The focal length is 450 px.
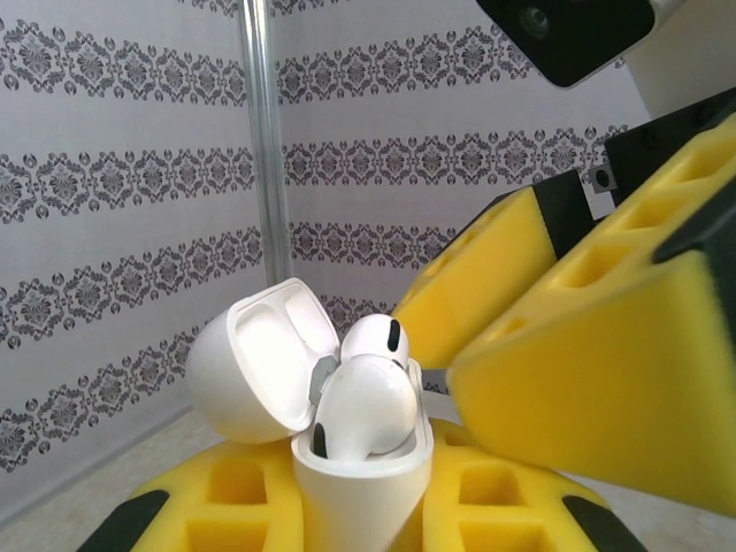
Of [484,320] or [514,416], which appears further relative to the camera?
[484,320]

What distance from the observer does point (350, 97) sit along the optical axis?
0.70m

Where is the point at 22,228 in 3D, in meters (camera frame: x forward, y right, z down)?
(0.486, -0.367, -0.056)

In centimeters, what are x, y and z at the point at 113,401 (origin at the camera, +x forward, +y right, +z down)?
(59.5, -32.7, 16.2)

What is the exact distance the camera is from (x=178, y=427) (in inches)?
24.60

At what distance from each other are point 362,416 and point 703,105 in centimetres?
9.8

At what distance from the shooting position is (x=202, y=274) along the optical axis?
27.93 inches

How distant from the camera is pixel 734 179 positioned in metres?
0.06

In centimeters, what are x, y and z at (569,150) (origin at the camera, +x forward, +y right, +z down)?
(56.9, 26.5, -16.4)

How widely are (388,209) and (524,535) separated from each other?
677 millimetres

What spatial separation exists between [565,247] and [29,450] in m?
0.61

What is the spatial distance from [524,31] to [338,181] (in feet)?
2.10

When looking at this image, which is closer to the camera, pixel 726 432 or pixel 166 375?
pixel 726 432

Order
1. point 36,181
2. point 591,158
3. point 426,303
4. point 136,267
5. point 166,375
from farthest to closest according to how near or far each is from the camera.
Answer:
point 166,375 > point 136,267 > point 591,158 > point 36,181 > point 426,303

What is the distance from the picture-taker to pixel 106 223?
56.8cm

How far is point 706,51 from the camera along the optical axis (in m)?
0.10

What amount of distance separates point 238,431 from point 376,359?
0.02m

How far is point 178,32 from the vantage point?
2.070ft

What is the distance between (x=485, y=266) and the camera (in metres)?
0.13

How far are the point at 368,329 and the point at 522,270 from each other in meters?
0.07

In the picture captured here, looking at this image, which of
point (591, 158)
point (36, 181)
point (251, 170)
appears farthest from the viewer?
point (251, 170)

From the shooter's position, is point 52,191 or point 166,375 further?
point 166,375

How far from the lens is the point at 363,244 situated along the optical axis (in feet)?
2.48
